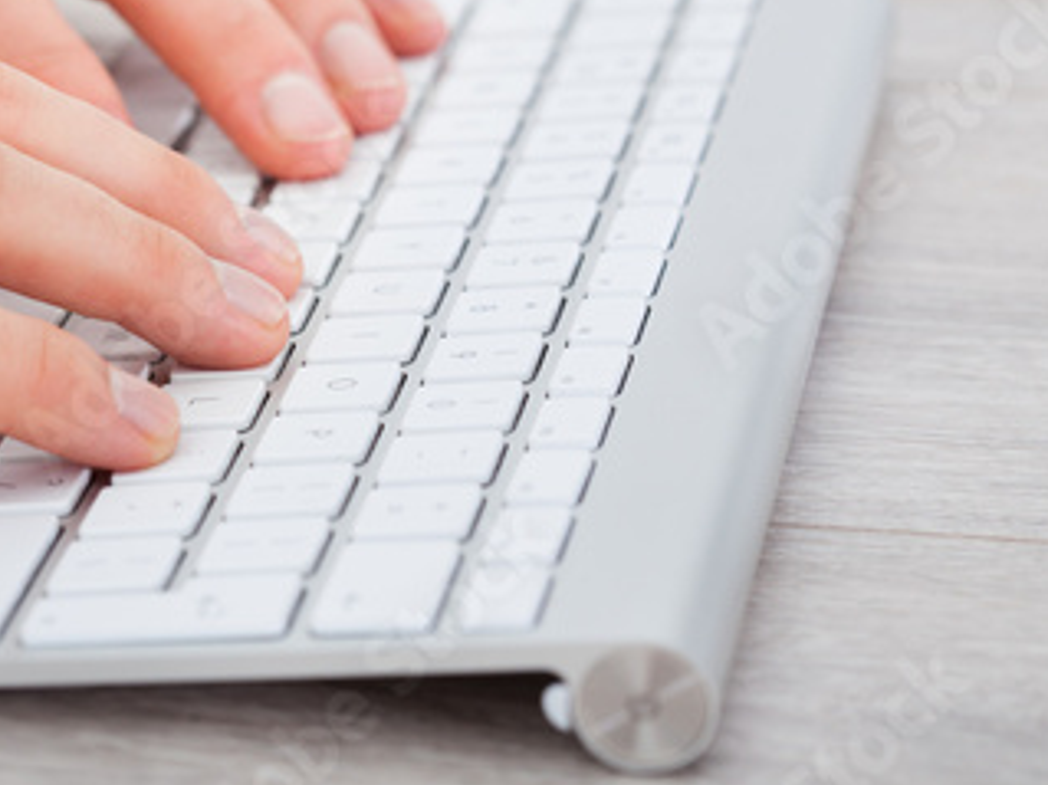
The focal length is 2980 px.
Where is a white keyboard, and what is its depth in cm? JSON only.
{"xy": [415, 399], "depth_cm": 42.2}
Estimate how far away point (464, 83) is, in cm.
53.1
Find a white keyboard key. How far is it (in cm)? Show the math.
Location: (169, 615)
Endpoints: (21, 628), (297, 599)
Span in the image = √((297 − 21)² + (628 − 599)²) = 278 px
True span ≈ 3.6 cm
Distance = focal length × true span / span in the image = 2980 × 3.6 / 278 = 38.6 cm
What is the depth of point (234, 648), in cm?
37.9
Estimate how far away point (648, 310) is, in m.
0.439
